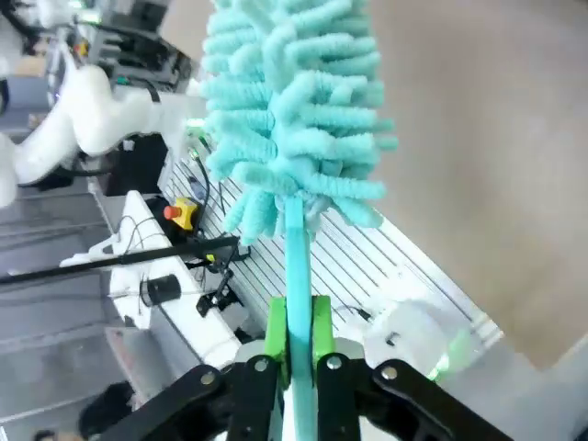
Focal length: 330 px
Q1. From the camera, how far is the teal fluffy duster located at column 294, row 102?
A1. 10.2cm

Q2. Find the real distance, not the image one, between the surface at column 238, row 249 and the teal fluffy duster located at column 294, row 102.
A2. 77.2cm

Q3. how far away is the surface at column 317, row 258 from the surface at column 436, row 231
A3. 34.4cm

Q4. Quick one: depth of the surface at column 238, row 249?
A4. 85.4cm

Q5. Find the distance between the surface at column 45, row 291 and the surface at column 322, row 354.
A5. 365.2cm

